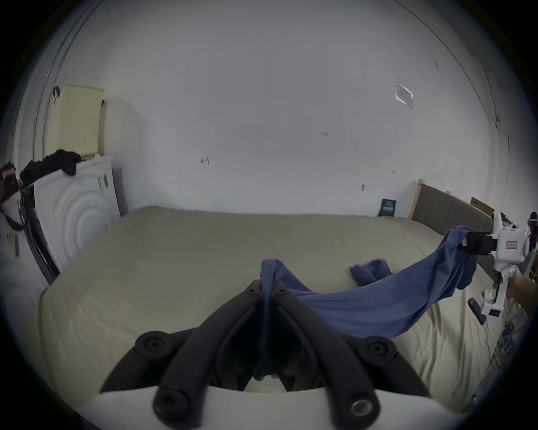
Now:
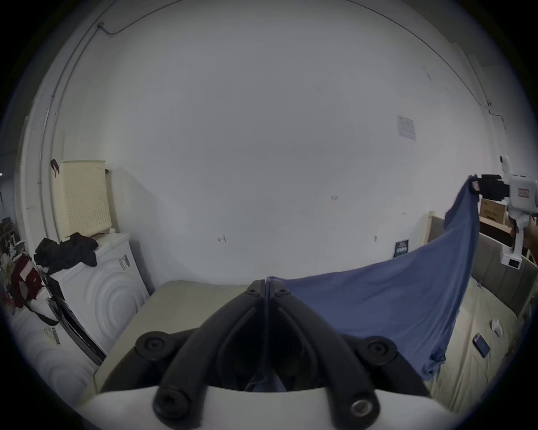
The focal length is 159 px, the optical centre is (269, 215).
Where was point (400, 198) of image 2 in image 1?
[390, 155]
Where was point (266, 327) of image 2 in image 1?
on the gripper
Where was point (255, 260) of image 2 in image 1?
[235, 186]
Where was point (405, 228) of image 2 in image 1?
[393, 188]
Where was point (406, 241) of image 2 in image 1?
[393, 201]
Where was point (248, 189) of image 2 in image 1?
[239, 113]
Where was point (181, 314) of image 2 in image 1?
[149, 230]
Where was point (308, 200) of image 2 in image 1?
[297, 130]
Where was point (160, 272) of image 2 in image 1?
[137, 201]
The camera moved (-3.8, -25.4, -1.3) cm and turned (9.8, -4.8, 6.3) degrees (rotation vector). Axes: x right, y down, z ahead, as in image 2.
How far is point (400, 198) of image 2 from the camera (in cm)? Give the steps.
Match in image 1: (390, 155)
Lens distortion: too large to triangulate
Depth by eye ≈ 86.5 cm
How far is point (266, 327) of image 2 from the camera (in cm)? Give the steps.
Match in image 1: it moves with the camera, so can't triangulate
Depth by eye ≈ 8.8 cm
